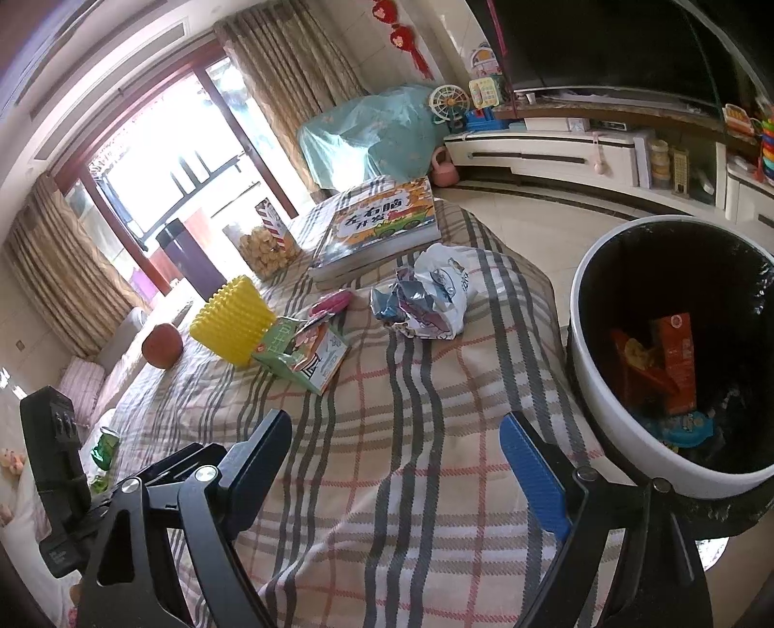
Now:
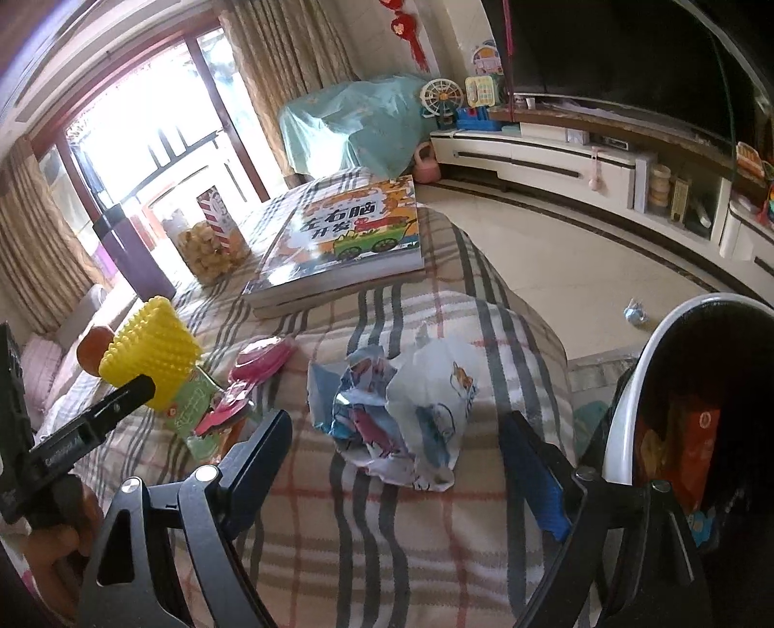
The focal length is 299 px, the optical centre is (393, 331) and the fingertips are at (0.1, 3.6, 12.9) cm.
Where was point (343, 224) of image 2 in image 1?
[379, 216]
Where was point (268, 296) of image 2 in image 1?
[328, 270]
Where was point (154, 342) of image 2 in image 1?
[239, 306]
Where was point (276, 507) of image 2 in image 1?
[347, 392]
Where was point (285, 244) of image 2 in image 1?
[335, 235]
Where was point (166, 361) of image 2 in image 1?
[249, 321]
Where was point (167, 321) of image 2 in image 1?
[249, 291]
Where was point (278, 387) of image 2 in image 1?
[345, 320]
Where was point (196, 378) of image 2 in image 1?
[280, 322]
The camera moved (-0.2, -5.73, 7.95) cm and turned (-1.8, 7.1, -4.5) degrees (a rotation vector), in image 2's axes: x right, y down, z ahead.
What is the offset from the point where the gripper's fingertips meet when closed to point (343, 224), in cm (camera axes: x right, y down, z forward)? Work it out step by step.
In image 1: (379, 216)
Lens distortion: too large to triangulate
Depth by eye: about 27.4 cm
Right of the camera: about -4.8 cm
Down from the camera: about -10.4 cm
From the fingertips = (right, down, depth) - fingertips = (-4.8, -10.4, 27.4) - (0.1, 3.6, 12.9) = (-4.9, -14.0, 14.5) cm
Between the fingers? no
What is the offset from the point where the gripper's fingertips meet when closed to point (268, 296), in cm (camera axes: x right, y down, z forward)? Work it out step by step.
In image 1: (328, 270)
Lens distortion: small
With the camera's turn undone = (328, 270) rotated by (1.8, -7.1, 4.5) degrees = (293, 251)
Parallax in y = 251 - 296 = -45 px
Pixels from centre = 251 - 331 = -80 px
Depth = (focal length * move down - pixels from centre * move ahead) / parallax = (299 * (-5.73) - (-80) * 7.95) / (-45) = (-1713.27 - (-636)) / (-45) = -1077.27 / (-45) = 23.9 cm
Right of the camera: about -10.7 cm
Down from the camera: about -3.0 cm
From the fingertips = (right, down, depth) - fingertips = (-10.7, -3.0, 23.9) - (0.1, 3.6, 12.9) = (-10.8, -6.6, 11.0) cm
Between the fingers? no
